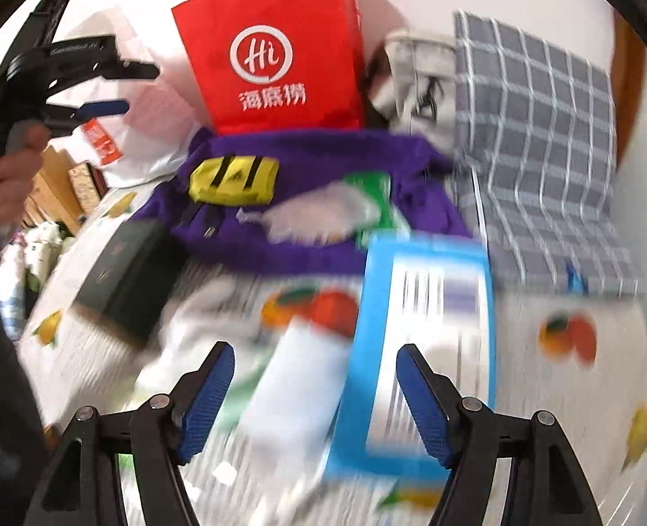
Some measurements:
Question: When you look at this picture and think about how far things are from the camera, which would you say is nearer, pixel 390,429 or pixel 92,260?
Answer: pixel 390,429

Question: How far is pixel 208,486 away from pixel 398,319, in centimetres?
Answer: about 19 cm

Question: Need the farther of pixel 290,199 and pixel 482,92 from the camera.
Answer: pixel 290,199

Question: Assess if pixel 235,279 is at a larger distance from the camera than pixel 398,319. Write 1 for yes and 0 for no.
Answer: 1

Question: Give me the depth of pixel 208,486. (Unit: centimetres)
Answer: about 14 cm

